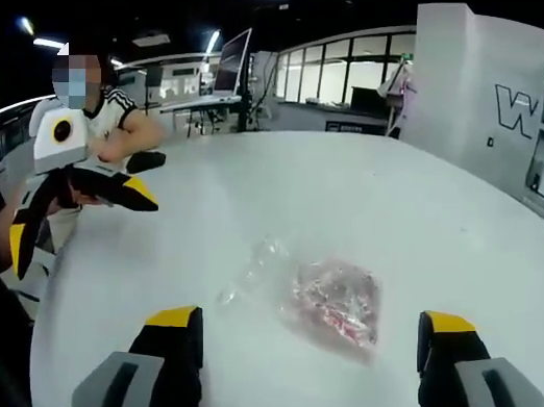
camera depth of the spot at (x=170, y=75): 4.41 metres
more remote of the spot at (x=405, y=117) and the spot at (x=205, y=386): the spot at (x=405, y=117)
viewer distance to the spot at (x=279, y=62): 4.89 metres
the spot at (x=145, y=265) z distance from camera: 0.18 metres
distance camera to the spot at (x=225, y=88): 0.70 metres
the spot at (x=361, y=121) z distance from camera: 2.29 metres
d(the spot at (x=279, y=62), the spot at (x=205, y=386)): 6.11 metres
